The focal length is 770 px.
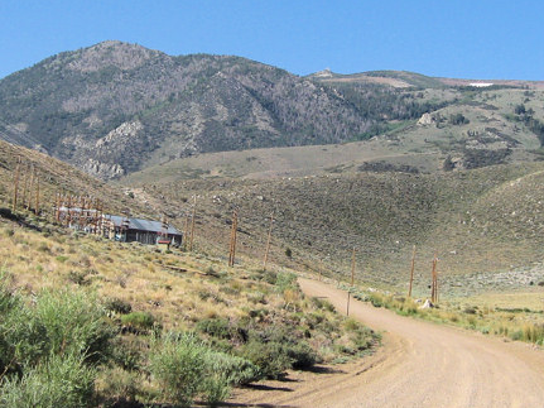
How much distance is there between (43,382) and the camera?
10.0 meters

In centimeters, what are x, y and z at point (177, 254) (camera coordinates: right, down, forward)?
(-609, 321, 5223)

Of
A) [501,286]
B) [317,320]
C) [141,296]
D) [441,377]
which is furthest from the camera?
[501,286]

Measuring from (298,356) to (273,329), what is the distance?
3314 mm

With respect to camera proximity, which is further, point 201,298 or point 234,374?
point 201,298

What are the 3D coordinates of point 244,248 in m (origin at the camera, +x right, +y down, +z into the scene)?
(-2.68, 4.42, 81.06)

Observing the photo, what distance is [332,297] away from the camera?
50.4 meters

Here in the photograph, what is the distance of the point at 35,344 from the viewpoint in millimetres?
11657

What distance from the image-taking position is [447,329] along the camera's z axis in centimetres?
3793

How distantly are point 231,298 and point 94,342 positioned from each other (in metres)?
17.5

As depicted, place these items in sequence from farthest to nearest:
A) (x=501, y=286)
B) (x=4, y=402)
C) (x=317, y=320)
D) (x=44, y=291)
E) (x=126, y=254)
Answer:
1. (x=501, y=286)
2. (x=126, y=254)
3. (x=317, y=320)
4. (x=44, y=291)
5. (x=4, y=402)

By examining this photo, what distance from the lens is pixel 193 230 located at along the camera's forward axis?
263 feet

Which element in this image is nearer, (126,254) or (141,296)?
(141,296)

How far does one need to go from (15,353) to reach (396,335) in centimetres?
2162

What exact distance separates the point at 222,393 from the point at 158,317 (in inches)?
292

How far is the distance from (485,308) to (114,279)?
36393 mm

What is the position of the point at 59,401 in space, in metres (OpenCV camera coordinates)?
(-2.52, 2.34, 9.90)

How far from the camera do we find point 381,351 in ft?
80.3

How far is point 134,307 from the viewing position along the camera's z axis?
21264 mm

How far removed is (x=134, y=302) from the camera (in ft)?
72.7

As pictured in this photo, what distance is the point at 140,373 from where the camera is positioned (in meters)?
13.5

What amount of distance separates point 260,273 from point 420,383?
35.4 m

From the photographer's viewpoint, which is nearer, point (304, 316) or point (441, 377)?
point (441, 377)
